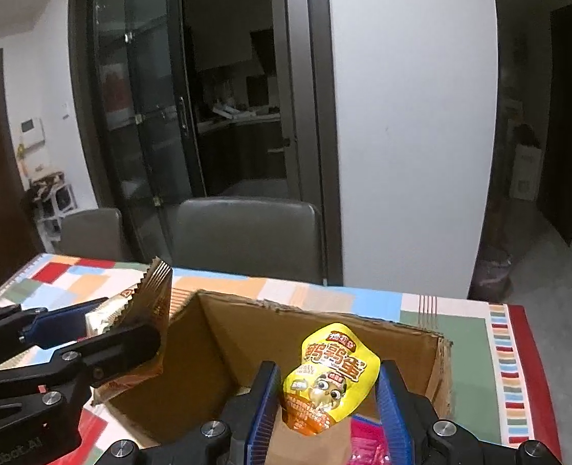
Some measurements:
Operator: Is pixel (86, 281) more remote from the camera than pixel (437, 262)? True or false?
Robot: false
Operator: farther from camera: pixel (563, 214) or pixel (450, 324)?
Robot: pixel (563, 214)
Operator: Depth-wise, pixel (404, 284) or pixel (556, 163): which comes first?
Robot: pixel (404, 284)
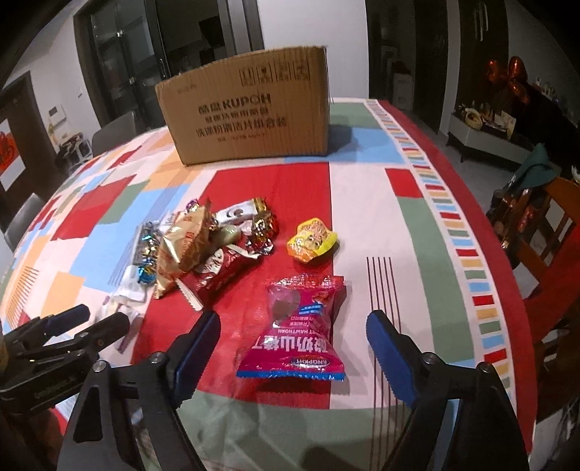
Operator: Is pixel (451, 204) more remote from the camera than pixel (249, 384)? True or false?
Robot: true
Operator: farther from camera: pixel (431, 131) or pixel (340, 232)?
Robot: pixel (431, 131)
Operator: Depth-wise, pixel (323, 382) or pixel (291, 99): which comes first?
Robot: pixel (323, 382)
